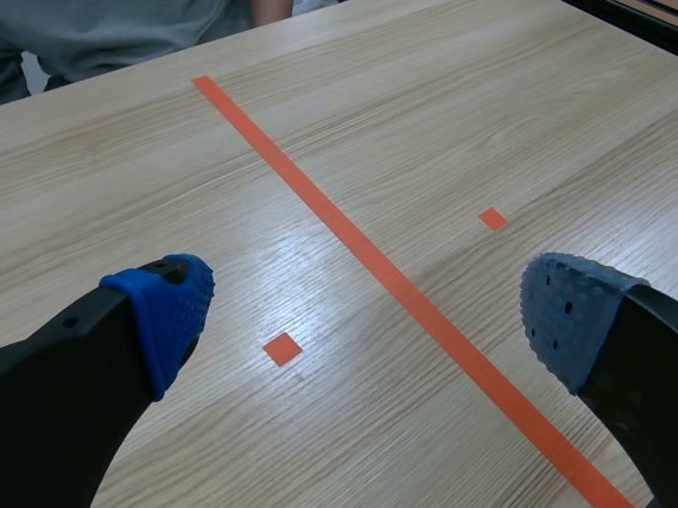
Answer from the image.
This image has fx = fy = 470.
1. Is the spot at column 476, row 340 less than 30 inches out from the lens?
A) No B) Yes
B
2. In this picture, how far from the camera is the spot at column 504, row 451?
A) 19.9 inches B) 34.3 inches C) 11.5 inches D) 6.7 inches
C
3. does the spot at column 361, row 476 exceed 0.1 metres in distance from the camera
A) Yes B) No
A
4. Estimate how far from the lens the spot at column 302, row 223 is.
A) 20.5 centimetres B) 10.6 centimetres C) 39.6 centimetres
C
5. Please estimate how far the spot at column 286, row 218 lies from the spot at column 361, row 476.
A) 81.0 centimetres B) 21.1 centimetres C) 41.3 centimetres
B
